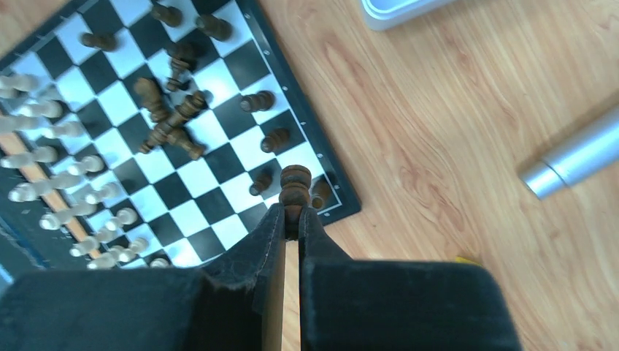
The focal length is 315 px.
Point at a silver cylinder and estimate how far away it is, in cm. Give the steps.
Location: (576, 155)
Edges: (567, 139), (592, 173)
Apparent size = sqrt((592 - 567)**2 + (173 - 139)**2) = 42 px
Real size ~ 3.1 cm
Distance = focal length * real size / apparent size = 315 * 3.1 / 42 = 23.2 cm
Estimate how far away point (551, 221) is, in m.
0.272
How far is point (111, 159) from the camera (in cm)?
30.7
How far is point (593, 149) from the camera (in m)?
0.227
